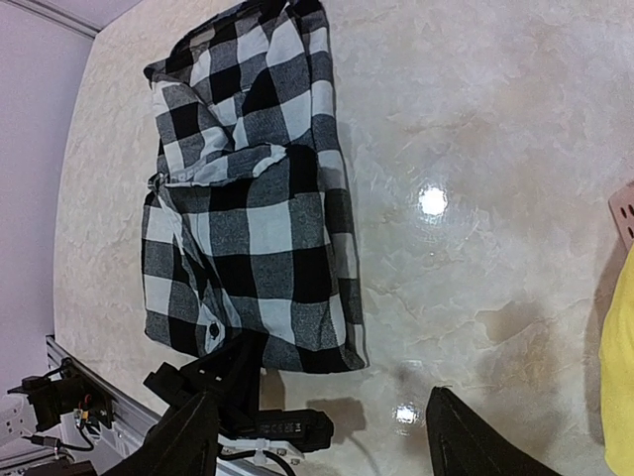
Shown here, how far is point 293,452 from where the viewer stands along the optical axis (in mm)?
200

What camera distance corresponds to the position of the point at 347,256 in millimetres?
274

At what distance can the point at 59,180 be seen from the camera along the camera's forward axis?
587 mm

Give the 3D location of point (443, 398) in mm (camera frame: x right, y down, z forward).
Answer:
(35, 45, 83)

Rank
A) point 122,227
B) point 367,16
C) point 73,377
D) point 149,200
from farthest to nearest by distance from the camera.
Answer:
point 73,377
point 122,227
point 149,200
point 367,16

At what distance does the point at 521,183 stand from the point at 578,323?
11.5cm

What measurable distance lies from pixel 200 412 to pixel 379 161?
236mm

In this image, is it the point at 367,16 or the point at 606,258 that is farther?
the point at 367,16

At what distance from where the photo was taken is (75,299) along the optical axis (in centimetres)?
49.7

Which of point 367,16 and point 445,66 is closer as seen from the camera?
point 445,66

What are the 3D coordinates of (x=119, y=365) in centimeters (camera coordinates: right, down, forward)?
(-30.0, 19.4, 42.4)

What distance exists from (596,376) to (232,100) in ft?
1.395

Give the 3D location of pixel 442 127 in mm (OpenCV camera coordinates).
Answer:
(99, -88, 250)

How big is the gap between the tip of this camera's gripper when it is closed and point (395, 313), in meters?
0.176

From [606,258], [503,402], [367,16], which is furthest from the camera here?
[367,16]

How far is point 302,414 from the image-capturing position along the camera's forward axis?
0.209 meters

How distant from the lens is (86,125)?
52.4cm

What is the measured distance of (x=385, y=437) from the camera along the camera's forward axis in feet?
0.829

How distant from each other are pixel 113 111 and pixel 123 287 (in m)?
0.298

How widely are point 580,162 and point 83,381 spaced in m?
0.735

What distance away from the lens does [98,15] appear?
1.786ft

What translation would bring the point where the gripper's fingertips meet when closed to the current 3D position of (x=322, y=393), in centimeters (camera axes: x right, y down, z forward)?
(0.2, 8.7, 18.8)

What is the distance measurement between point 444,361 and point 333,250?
0.126 meters

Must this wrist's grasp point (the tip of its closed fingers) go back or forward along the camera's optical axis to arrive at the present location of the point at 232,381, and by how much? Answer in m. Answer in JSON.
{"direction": "forward", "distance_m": 0.142}

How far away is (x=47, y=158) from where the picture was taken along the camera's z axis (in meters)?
0.554

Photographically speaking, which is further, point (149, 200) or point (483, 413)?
point (149, 200)

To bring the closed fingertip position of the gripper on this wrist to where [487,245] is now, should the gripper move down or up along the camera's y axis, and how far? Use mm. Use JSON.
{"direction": "up", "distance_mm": 46}
